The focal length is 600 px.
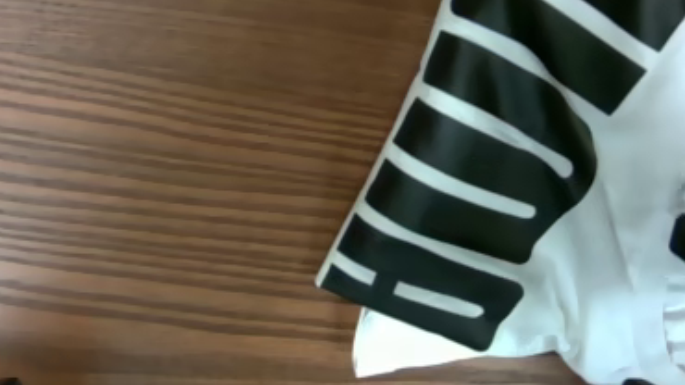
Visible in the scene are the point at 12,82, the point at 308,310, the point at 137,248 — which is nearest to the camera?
the point at 12,82

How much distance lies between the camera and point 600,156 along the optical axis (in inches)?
9.67

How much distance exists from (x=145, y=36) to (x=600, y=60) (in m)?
0.18

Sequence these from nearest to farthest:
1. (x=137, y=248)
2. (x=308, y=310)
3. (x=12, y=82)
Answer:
(x=12, y=82)
(x=137, y=248)
(x=308, y=310)

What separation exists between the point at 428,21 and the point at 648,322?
0.17 meters

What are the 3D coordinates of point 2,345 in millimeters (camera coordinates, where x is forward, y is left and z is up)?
(278, 161, -72)

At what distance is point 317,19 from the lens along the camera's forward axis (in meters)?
0.25

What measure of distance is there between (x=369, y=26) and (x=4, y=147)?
0.16 meters

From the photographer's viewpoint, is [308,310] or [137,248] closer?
[137,248]

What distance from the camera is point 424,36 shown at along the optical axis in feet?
0.87

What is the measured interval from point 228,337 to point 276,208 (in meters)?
0.07

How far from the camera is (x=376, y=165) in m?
0.26

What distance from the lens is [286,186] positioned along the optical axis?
276mm

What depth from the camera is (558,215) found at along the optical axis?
25.7 centimetres

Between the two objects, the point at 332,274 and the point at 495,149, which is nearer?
the point at 495,149

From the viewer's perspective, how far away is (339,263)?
279 millimetres

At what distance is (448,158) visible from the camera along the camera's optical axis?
246 mm

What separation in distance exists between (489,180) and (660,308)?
0.342 feet

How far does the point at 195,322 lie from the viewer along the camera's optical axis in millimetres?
292

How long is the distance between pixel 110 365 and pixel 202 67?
0.15m

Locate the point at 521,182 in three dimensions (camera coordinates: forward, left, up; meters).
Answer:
(0.250, -0.074, 0.004)

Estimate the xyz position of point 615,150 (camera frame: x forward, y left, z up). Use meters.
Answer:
(0.244, -0.110, 0.017)

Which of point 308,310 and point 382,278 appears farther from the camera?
point 308,310
